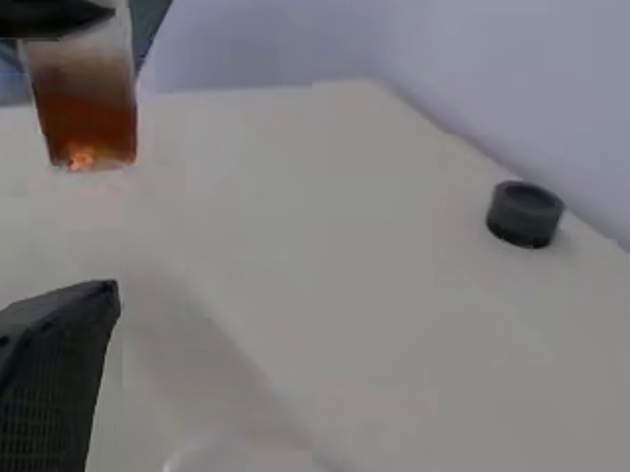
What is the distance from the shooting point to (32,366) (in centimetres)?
7.4

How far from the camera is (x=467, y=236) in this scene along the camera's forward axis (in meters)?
0.675

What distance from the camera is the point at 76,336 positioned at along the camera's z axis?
8.8 centimetres

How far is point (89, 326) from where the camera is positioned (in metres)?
0.094
